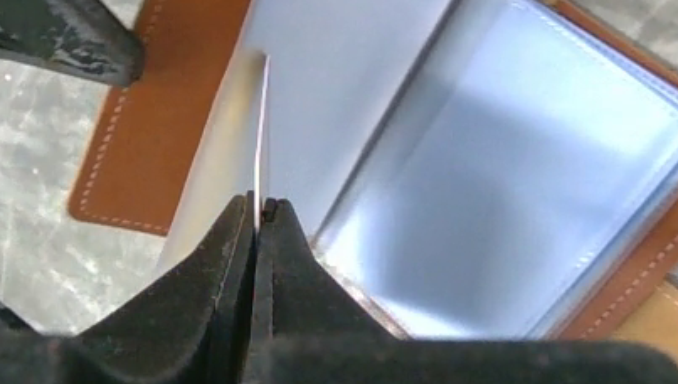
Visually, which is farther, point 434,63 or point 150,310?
point 434,63

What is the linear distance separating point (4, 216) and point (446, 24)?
25.9cm

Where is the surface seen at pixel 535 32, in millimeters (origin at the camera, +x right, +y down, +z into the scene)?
(47, -38, 176)

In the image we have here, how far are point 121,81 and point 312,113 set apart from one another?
48mm

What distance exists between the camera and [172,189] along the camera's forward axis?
0.188m

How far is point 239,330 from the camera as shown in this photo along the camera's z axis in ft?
0.279

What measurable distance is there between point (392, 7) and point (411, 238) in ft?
0.209

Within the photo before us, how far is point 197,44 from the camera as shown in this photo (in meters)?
0.166

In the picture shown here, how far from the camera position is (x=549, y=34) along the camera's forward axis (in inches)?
6.87

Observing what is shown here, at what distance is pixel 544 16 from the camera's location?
0.174 metres

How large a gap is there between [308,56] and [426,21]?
0.029 m

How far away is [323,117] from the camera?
0.604ft

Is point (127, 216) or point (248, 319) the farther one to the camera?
point (127, 216)

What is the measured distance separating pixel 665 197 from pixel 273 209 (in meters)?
0.091

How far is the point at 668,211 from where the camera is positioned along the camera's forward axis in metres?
0.171

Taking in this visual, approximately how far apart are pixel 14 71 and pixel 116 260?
0.099 meters

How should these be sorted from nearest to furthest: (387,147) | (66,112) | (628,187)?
(628,187) → (387,147) → (66,112)

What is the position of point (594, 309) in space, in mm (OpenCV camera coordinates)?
(63, 28, 188)

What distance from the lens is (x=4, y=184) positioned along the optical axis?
339 millimetres

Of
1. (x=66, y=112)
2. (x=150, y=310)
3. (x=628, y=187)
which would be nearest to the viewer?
(x=150, y=310)

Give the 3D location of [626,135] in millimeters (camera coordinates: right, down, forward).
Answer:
(65, -13, 171)

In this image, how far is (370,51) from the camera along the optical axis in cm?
17.5

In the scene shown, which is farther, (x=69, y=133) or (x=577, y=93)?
(x=69, y=133)
